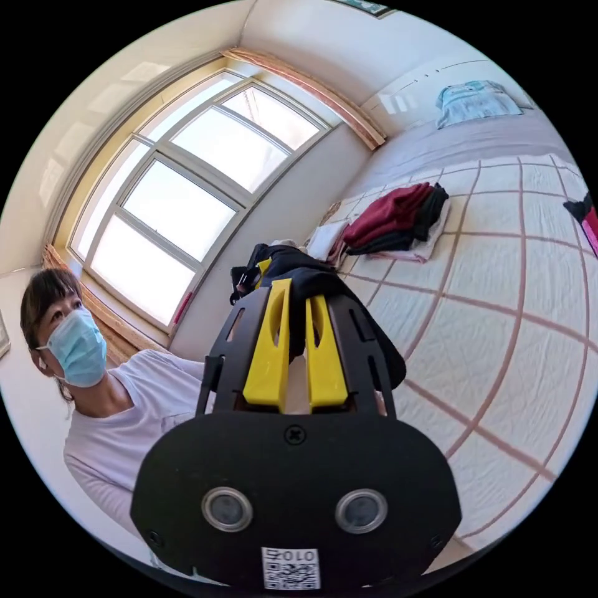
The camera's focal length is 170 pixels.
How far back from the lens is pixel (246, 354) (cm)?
7.3

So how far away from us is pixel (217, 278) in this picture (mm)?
1130

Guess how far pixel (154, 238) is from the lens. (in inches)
41.1

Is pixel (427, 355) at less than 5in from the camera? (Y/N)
N

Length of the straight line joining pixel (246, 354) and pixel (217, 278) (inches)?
47.6

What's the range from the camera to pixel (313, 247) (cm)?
72.4

